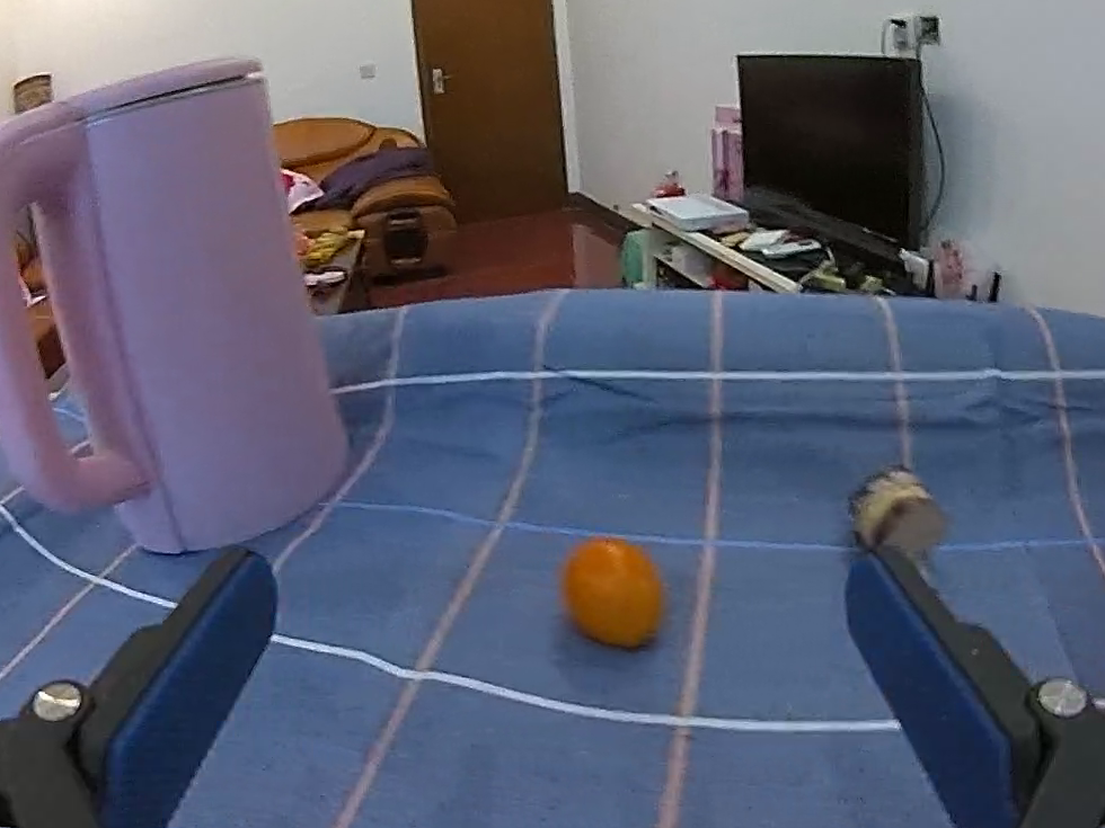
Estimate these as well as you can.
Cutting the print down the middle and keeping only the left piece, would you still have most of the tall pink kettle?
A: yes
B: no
A
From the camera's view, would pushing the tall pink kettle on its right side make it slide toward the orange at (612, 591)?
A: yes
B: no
B
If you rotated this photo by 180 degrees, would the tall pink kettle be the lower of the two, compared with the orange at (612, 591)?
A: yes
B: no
A
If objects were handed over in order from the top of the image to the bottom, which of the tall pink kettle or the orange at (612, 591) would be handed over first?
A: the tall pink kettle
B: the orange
A
